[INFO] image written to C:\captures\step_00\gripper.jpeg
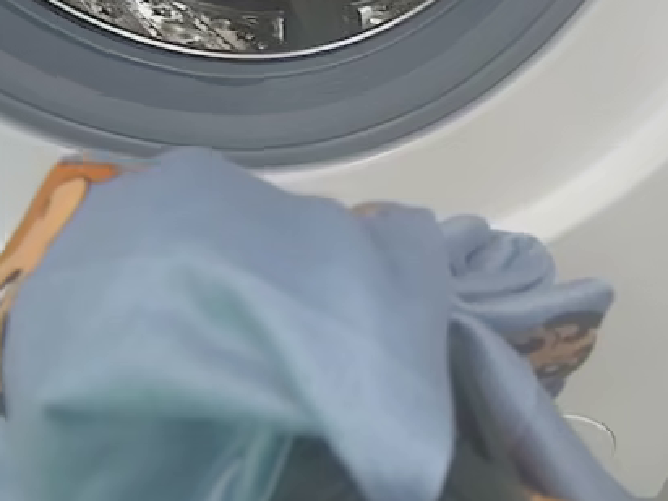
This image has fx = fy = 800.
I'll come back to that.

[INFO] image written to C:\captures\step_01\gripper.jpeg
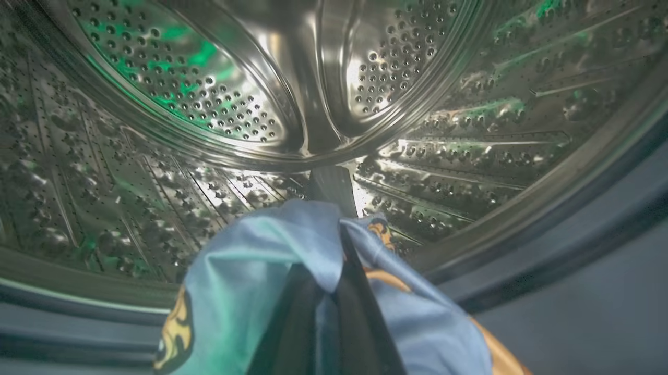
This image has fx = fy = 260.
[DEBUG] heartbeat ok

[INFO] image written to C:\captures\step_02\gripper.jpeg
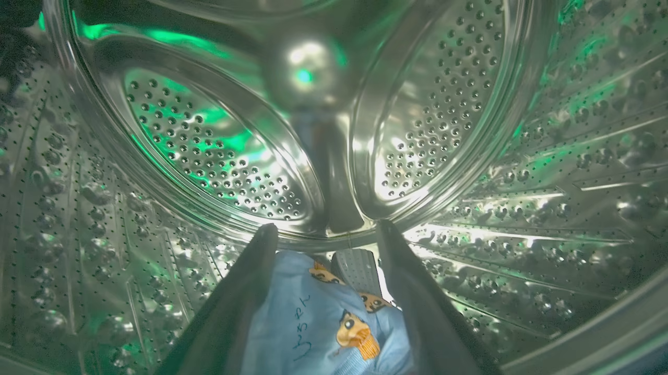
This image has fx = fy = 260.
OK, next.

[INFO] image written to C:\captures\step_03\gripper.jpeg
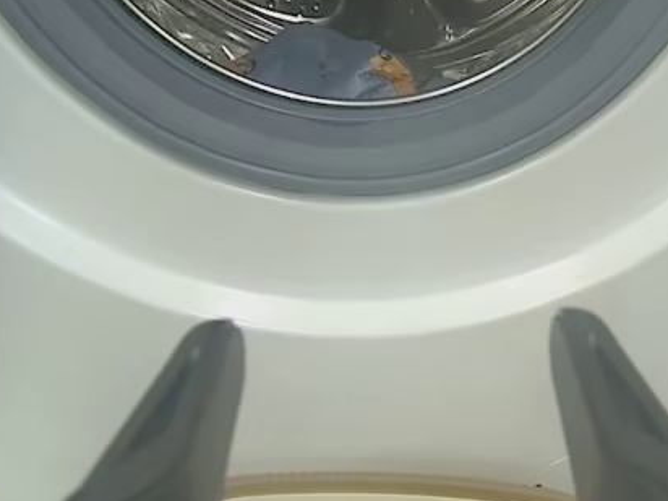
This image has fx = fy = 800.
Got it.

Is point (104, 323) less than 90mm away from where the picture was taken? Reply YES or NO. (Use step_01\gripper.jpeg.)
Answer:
NO
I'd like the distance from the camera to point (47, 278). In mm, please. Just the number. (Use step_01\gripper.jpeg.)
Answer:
138
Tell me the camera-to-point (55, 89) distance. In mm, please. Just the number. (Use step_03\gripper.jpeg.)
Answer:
373
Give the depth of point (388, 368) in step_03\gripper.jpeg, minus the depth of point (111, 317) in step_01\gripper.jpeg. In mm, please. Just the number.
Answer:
294
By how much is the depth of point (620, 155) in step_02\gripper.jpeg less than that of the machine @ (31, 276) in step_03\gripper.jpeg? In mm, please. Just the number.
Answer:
181
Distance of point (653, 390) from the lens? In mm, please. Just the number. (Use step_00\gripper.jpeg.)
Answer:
450
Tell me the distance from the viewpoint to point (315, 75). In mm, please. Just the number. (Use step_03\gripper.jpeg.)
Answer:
400
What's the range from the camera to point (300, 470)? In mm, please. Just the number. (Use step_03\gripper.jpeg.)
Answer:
492
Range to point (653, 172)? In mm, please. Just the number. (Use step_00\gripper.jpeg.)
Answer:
342
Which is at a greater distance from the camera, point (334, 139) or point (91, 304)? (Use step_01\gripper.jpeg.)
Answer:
point (334, 139)
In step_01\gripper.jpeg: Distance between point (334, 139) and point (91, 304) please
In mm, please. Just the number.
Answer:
308
